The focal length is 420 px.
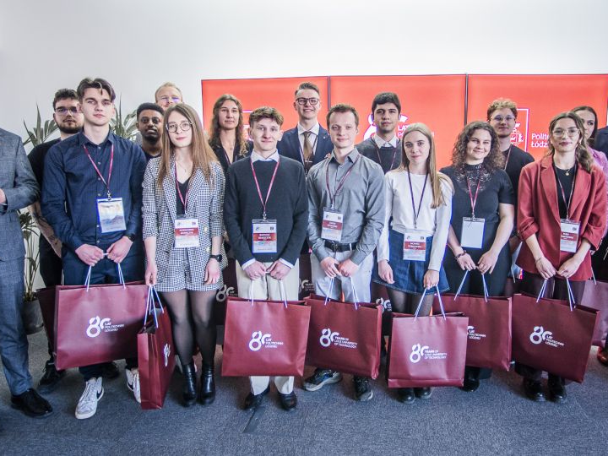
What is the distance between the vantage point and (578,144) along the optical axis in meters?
2.38

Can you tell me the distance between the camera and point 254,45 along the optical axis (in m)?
4.04

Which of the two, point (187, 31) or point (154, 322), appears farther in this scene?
point (187, 31)

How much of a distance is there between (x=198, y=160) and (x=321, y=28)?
2328mm

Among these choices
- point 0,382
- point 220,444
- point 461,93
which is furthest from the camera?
point 461,93

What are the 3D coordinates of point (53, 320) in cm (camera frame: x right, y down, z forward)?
(-144, 53, 249)

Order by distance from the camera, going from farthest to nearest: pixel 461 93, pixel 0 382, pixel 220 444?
pixel 461 93
pixel 0 382
pixel 220 444

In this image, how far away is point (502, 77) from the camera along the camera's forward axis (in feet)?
11.9

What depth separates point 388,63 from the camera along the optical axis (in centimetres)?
386

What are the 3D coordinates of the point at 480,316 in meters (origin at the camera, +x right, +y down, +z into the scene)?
(1.00, 0.50, 2.29)

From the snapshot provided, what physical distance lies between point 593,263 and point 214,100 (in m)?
3.51

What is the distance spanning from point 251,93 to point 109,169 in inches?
76.0

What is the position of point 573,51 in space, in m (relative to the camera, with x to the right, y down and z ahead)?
(2.42, -1.57, 3.60)

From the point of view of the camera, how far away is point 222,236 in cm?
238

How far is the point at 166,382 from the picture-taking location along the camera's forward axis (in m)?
2.30

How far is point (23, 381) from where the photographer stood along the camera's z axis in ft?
8.18

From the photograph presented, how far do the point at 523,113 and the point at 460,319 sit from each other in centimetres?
240

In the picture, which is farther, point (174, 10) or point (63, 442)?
point (174, 10)

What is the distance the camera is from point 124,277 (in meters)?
2.48

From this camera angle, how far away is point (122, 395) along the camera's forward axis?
2.70 meters

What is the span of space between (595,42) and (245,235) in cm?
358

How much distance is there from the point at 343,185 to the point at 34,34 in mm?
3913
